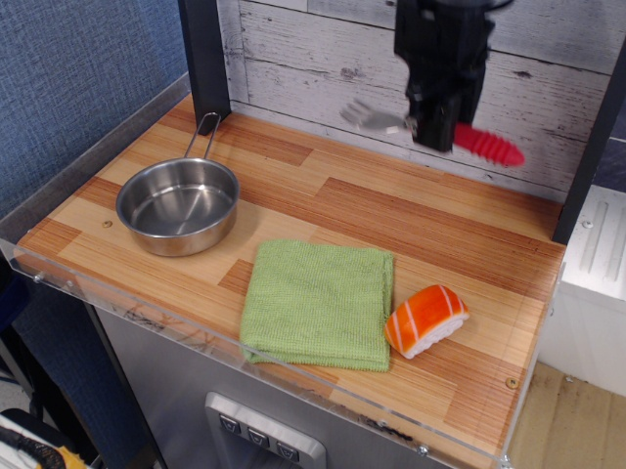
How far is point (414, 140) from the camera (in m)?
0.410
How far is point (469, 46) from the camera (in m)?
0.357
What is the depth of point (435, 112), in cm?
37.7
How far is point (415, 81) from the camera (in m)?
0.358
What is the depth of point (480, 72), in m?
0.390
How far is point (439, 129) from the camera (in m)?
0.396
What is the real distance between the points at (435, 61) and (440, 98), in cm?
2.3
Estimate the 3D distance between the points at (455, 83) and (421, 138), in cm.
4.4
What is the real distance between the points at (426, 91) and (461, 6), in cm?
5.0
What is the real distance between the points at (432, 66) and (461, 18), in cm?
3.7
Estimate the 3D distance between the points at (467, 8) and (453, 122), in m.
0.078
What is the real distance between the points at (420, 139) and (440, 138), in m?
0.024
